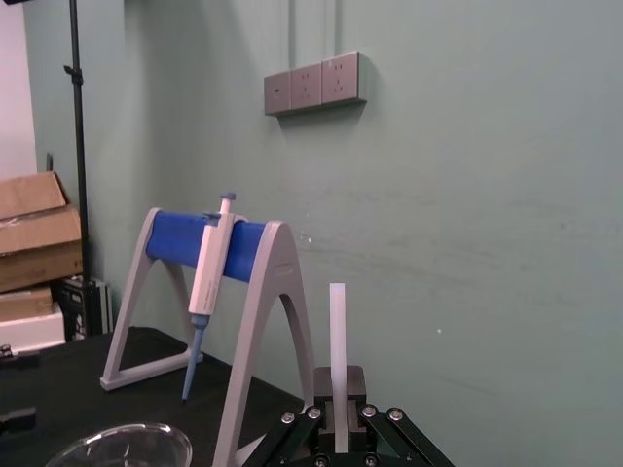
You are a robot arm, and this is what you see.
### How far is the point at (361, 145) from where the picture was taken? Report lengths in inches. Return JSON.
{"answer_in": 30.8}

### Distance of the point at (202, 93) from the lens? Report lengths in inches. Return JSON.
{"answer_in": 44.4}

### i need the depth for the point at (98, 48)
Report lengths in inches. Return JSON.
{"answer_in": 62.6}

